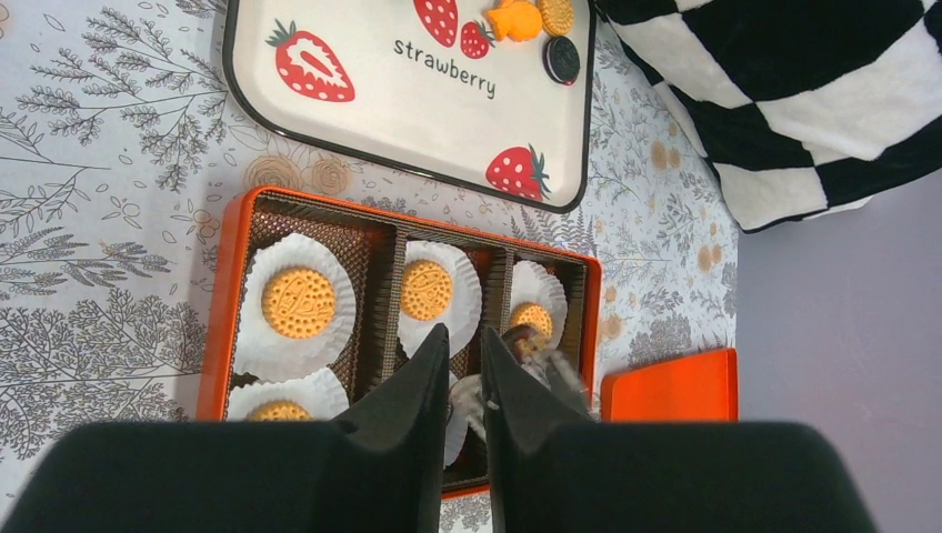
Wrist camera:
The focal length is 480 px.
Question: If this photo were flipped left to right, which half would the white fluted paper cup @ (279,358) appear in, left or right?
Answer: right

Question: Does a push to the right in the image carry the yellow cookie @ (531,313) away from or toward the white fluted paper cup?
Answer: away from

Question: Is 'go left' good advice for getting the gripper to the orange-yellow cookie @ (299,300), judging by the camera view?
Answer: yes

